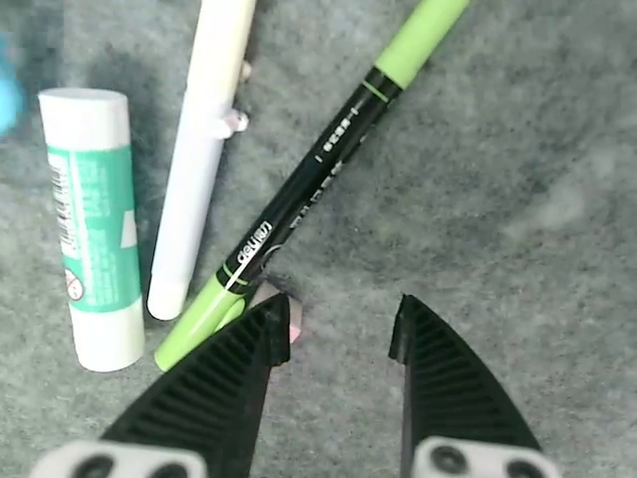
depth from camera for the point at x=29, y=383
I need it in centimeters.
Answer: 16.8 cm
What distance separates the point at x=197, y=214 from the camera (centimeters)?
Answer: 13.4 cm
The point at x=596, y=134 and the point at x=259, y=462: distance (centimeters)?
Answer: 16.6 cm
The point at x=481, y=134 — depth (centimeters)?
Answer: 12.8 cm
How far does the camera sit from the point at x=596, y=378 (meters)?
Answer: 0.159 m
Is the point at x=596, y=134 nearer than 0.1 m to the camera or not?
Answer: nope
